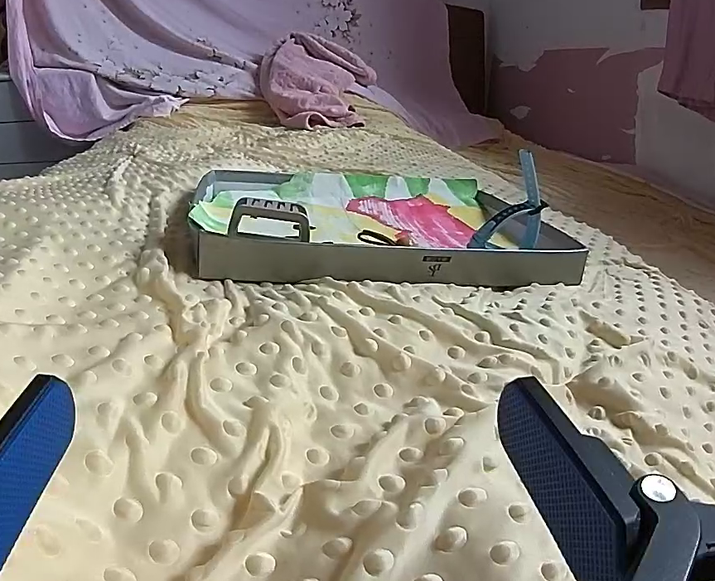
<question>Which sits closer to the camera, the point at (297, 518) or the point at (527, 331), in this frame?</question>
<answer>point at (297, 518)</answer>
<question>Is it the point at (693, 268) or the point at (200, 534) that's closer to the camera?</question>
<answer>point at (200, 534)</answer>
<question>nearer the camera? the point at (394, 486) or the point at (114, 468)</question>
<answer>point at (114, 468)</answer>
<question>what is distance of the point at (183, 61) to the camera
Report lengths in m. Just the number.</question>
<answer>1.370</answer>
